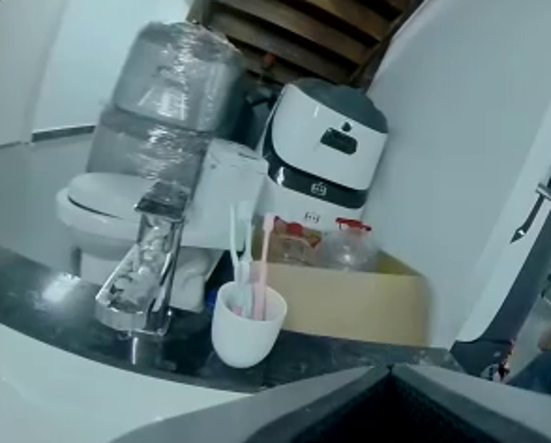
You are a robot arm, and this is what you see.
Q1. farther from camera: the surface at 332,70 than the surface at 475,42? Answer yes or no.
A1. Yes

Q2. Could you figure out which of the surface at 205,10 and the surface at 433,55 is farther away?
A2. surface at 205,10

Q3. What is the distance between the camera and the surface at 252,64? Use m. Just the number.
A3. 2.20

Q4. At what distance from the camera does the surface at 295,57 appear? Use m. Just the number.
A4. 2.08

